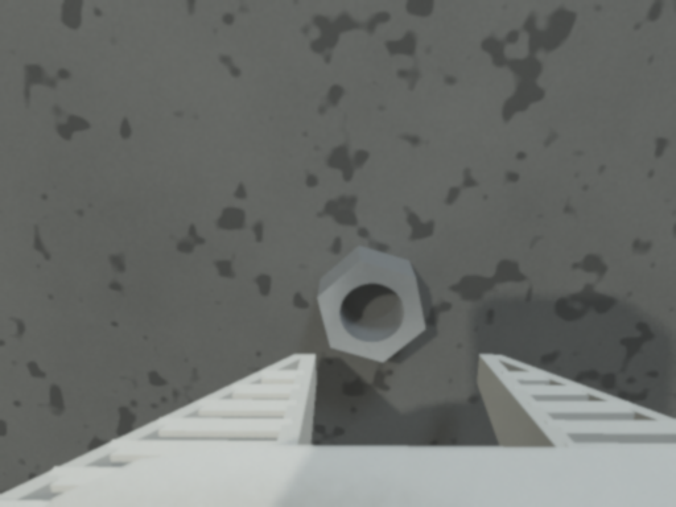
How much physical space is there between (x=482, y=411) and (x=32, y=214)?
0.108 meters

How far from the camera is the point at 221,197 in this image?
0.094m

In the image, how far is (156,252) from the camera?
3.84 inches

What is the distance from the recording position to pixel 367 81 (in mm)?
86

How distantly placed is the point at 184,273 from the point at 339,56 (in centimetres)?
5.5

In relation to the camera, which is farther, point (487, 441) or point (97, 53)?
point (487, 441)

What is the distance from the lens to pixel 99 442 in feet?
0.372

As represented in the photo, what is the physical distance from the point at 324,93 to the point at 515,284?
56 millimetres

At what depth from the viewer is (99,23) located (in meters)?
0.084

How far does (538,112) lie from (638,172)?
0.024 metres

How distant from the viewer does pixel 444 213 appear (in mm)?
93

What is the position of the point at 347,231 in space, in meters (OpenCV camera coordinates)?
(0.002, -0.005, 0.095)

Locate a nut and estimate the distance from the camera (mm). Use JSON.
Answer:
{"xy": [378, 330], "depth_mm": 96}

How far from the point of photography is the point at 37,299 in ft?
0.334

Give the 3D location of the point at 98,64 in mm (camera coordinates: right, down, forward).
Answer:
(-45, -36, 86)

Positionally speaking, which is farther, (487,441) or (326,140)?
(487,441)

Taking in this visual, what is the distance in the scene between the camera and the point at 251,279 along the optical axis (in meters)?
0.099
